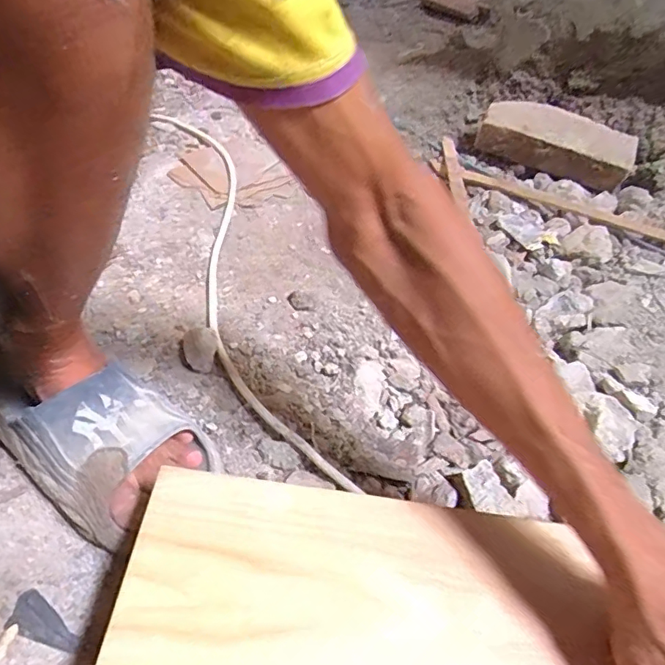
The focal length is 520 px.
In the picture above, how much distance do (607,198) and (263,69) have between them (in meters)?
0.750

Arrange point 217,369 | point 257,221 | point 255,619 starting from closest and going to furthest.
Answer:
point 255,619 → point 217,369 → point 257,221

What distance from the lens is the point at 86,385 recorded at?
1.433 feet

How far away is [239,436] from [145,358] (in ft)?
0.491

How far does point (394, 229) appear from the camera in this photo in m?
0.313

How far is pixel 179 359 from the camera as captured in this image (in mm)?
570

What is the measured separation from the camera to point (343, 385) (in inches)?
22.14

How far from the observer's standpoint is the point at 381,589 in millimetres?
358

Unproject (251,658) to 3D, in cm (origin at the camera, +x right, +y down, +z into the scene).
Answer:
(-4.9, 19.8, 31.6)

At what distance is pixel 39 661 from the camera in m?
0.372

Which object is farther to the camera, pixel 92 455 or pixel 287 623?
pixel 92 455

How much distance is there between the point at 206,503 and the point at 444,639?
0.604 ft

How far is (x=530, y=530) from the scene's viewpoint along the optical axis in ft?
1.317

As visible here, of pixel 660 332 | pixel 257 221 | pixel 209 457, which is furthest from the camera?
pixel 257 221

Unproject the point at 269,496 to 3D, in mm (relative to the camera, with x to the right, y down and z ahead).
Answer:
(-46, 120, 382)

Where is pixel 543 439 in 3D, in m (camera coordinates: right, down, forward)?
(0.125, 0.063, 0.309)

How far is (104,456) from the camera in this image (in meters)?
0.417

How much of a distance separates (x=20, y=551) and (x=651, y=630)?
0.457 meters

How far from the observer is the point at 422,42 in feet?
4.018

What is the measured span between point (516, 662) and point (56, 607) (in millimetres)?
336

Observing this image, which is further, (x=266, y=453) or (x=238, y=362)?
(x=238, y=362)

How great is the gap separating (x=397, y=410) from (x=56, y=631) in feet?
1.138
